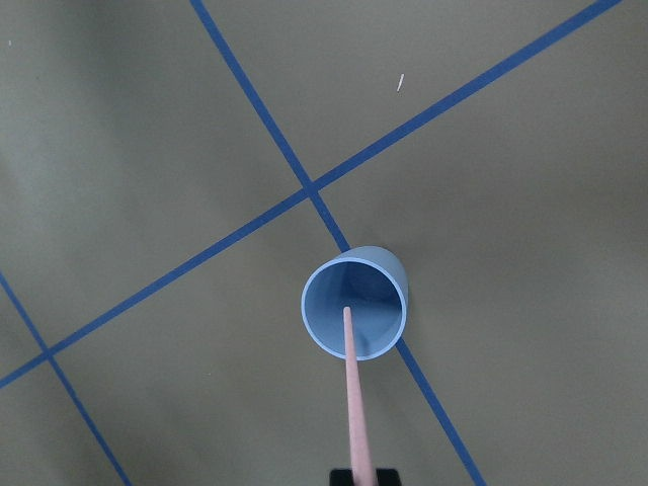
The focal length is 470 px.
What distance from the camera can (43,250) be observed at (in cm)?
54.6

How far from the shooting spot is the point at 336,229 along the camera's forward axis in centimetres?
44.4

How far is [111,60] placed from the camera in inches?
18.62

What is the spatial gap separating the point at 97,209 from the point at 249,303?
20.0cm

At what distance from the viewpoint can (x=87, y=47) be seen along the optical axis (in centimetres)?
47.8

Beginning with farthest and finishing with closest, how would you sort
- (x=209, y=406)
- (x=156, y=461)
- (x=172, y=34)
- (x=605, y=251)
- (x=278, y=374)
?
(x=156, y=461) > (x=209, y=406) > (x=278, y=374) > (x=172, y=34) > (x=605, y=251)

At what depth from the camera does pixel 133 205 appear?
0.500m

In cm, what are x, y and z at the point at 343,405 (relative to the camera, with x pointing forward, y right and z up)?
(47.9, 1.9, -16.8)

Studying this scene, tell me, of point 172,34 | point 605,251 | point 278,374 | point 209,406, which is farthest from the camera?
point 209,406

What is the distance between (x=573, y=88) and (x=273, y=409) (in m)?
0.414

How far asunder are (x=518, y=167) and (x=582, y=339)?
6.26 inches

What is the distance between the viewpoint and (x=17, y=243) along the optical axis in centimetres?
55.5

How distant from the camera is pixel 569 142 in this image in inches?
14.82

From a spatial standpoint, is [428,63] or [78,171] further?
[78,171]

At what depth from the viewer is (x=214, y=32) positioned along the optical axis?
1.438ft

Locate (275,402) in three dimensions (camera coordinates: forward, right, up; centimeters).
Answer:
(50.0, -5.3, -17.2)

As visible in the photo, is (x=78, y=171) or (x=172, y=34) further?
(x=78, y=171)

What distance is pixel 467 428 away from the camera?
44.8 cm

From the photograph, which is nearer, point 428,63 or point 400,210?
point 428,63

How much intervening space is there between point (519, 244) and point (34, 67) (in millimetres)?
524

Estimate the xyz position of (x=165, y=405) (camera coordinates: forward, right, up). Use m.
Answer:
(0.543, -0.185, -0.190)

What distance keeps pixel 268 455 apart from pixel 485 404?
0.241m

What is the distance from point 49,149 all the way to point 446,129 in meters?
0.424
